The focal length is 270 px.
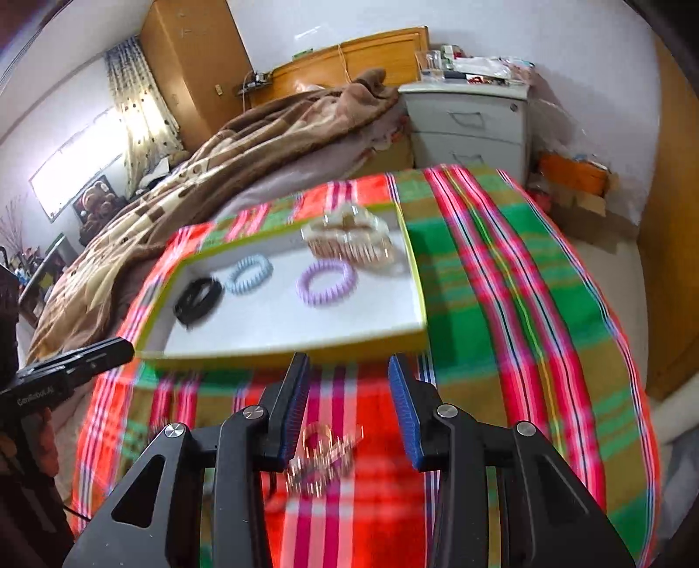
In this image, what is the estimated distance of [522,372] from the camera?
143mm

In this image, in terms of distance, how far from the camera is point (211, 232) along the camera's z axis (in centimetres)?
38.5

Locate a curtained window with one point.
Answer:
(88, 166)

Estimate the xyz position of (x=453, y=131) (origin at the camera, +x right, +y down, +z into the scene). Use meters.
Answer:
(0.324, -0.496, 0.669)

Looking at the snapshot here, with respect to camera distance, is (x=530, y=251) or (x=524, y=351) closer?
(x=524, y=351)

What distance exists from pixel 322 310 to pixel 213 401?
0.394ft

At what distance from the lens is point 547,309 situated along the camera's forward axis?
16.4 cm

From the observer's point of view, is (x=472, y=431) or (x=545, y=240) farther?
(x=545, y=240)

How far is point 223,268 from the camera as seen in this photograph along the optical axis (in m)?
0.307

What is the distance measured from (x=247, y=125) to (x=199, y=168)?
0.445 metres

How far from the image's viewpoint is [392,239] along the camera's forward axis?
25.9cm

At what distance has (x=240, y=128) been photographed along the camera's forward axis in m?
1.160

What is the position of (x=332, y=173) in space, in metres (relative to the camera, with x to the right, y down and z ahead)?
(-0.040, -0.311, 0.648)

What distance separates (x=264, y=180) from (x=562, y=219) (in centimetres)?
105.4

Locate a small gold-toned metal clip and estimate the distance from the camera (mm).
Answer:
(323, 455), 146 mm

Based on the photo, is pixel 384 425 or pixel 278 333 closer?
pixel 384 425

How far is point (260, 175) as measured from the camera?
0.562 meters

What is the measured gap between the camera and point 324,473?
0.138 m

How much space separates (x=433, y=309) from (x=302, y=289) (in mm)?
114
